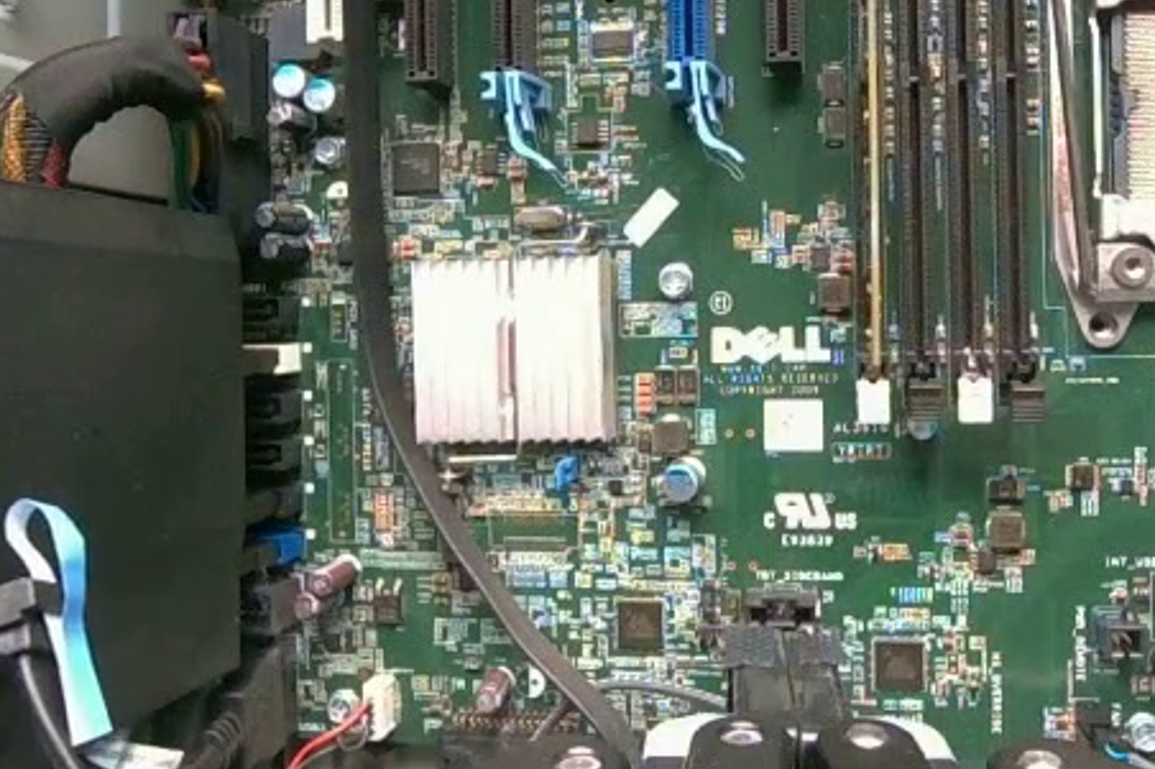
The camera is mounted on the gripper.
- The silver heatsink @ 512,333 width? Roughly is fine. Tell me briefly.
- 2 in or so.
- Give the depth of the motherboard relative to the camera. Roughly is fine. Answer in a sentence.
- I'd say 9 in.
